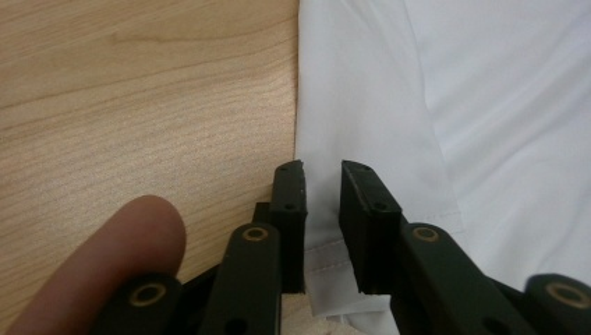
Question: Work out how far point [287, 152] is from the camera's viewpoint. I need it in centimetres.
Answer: roughly 10.9 cm

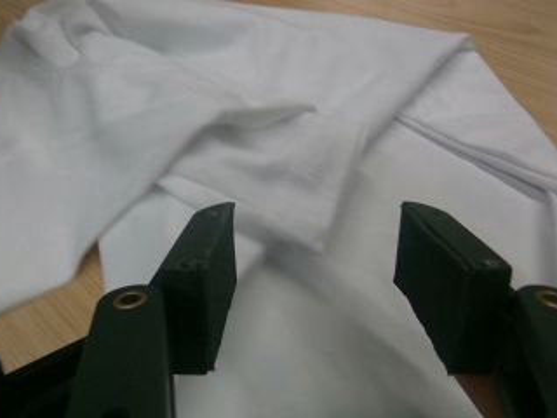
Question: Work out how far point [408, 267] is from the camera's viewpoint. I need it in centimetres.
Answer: roughly 8.8 cm

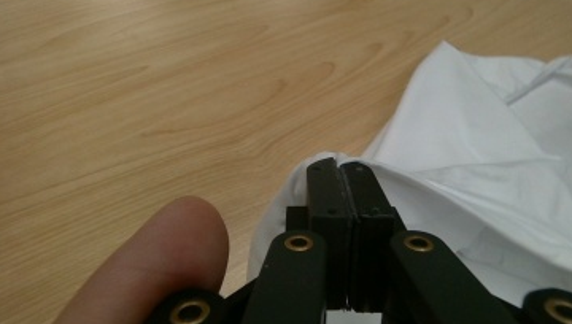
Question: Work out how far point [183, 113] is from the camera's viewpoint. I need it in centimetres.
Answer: roughly 22.0 cm

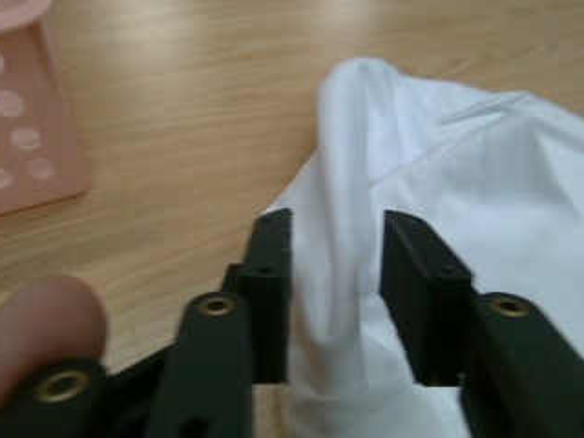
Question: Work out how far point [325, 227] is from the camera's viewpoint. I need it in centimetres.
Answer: roughly 16.8 cm

